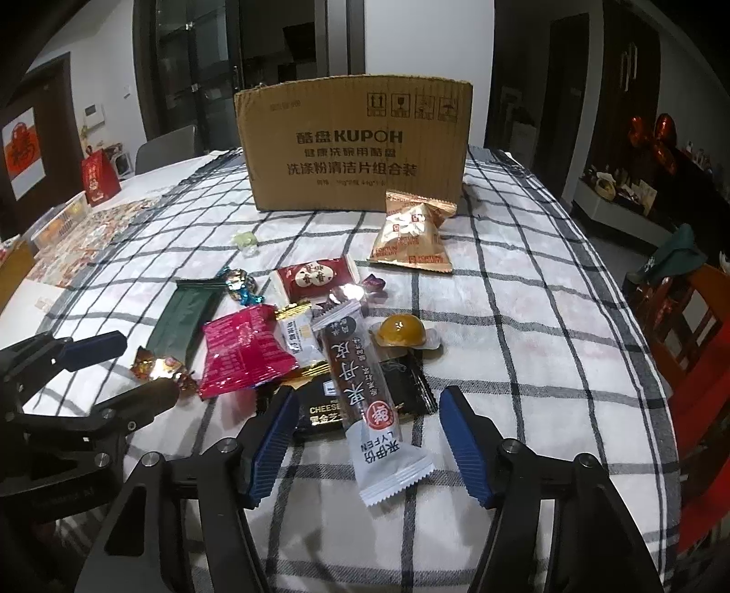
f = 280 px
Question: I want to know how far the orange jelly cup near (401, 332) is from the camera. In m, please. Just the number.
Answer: 0.159

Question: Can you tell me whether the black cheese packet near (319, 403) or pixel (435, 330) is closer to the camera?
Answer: black cheese packet near (319, 403)

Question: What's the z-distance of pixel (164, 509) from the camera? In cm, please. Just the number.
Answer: 4.5

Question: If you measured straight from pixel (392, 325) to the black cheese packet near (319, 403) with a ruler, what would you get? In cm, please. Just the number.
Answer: 6.1

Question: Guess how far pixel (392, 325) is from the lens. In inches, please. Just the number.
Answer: 6.4

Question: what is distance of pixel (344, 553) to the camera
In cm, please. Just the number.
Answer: 9.2

